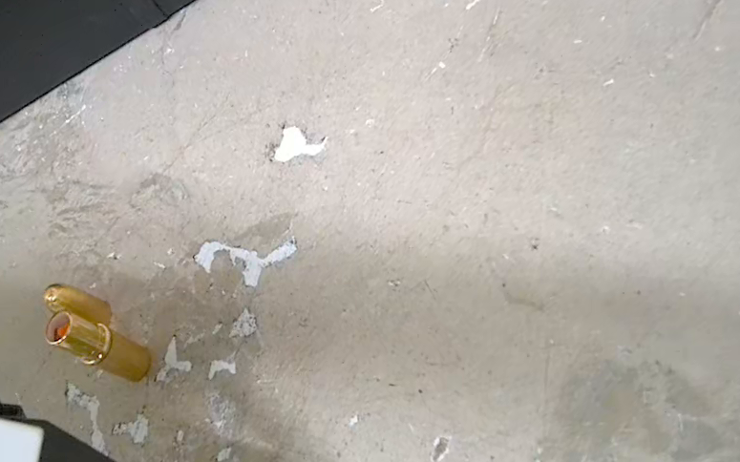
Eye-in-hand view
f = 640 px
From where the picture was taken, the surface at column 259, row 430 is about 0.290 m away.
The surface at column 186, row 252 sits 0.349 m from the camera.
The depth of the surface at column 315, row 91 minus the depth of the surface at column 72, row 335 comes out to 0.087 m.
The distance separating the surface at column 671, row 223 and the surface at column 72, row 335 is roughly 0.256 m.
The surface at column 471, row 304 sits 0.282 m from the camera.
Taking depth into account, the surface at column 15, row 18 and the surface at column 471, row 304 are 0.343 m apart.
The range from the camera to the surface at column 671, row 223 is 0.271 m.
The distance between the lens and the surface at column 15, row 18 is 0.399 m.
